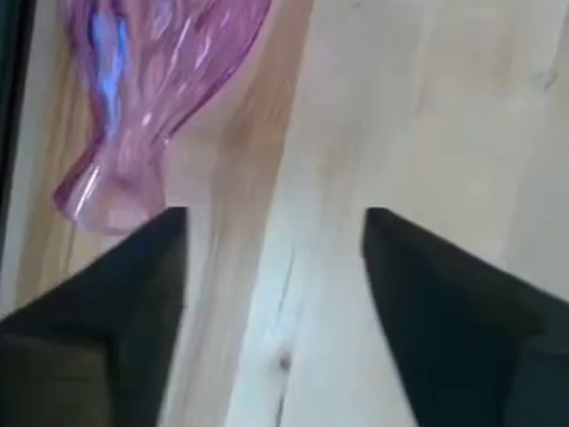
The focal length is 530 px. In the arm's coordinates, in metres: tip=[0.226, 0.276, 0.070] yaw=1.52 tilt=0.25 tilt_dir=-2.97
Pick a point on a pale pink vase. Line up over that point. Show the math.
Pale pink vase: pixel (172, 7)
Where the gripper would land: (278, 169)
Error right in the image ≈ -0.027 m
Error up in the image ≈ 0.050 m
Image right, in the arm's axes = (cos(yaw), sin(yaw)) = (cos(1.52), sin(1.52)) = (0.051, 0.999)
Image up, in the arm's axes = (-sin(yaw), cos(yaw)) = (-0.999, 0.051)
Move = error right × image right + error up × image up = -0.027 × (0.051, 0.999) + 0.050 × (-0.999, 0.051) = (-0.051, -0.024) m
Goal = tip + move = (0.226, 0.276) + (-0.051, -0.024) = (0.175, 0.252) m
Length of the move = √((-0.051)² + (-0.024)²) = 0.056 m
Already lined up (within 0.02 m)? 0.056 ≥ 0.02, so no
